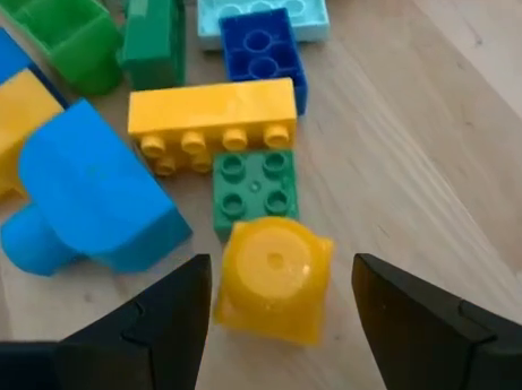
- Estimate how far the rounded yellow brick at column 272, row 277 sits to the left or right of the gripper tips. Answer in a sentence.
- The arm's lateral step to align the jaws with the rounded yellow brick at column 272, row 277 is 4 millimeters to the left.
